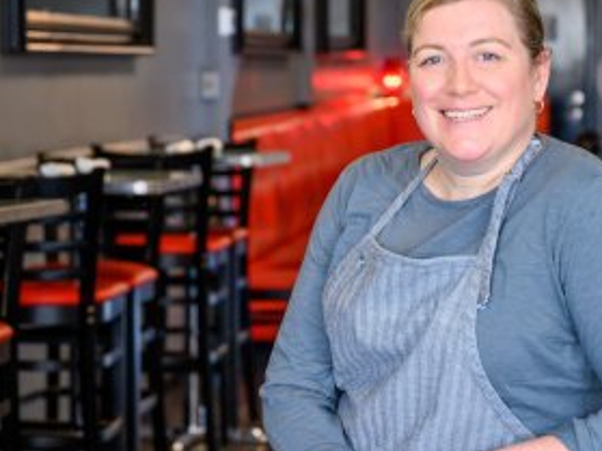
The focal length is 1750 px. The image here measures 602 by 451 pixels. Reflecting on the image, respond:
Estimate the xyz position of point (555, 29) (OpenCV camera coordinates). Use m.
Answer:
(2.30, -1.77, 15.96)

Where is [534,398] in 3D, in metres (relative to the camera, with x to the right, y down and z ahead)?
(0.28, 0.21, 2.15)

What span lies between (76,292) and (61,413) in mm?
1895

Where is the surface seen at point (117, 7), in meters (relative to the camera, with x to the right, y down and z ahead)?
(-0.77, -0.92, 7.37)

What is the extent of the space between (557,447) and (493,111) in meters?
0.45

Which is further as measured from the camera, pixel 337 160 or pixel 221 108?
pixel 337 160

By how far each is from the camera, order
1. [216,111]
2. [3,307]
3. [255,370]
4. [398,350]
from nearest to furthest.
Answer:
1. [398,350]
2. [3,307]
3. [255,370]
4. [216,111]

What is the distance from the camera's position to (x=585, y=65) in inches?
628

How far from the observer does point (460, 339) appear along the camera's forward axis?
2127 millimetres

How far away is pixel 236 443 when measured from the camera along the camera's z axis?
6913 mm

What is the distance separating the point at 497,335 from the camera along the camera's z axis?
214cm

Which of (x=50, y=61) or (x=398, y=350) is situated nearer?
(x=398, y=350)

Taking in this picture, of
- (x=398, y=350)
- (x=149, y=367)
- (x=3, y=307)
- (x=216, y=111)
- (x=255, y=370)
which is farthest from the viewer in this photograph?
(x=216, y=111)

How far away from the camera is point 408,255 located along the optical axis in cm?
226

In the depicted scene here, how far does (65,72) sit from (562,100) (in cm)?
974

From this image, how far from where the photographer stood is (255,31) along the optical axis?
9.76 m

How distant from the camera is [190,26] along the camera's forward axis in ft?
28.3

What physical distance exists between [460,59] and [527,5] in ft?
0.38

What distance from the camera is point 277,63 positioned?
10.6 metres

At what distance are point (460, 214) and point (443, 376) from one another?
26 cm

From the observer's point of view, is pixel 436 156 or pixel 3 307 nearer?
pixel 436 156

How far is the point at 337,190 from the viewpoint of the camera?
7.96 feet

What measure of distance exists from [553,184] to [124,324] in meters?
3.36
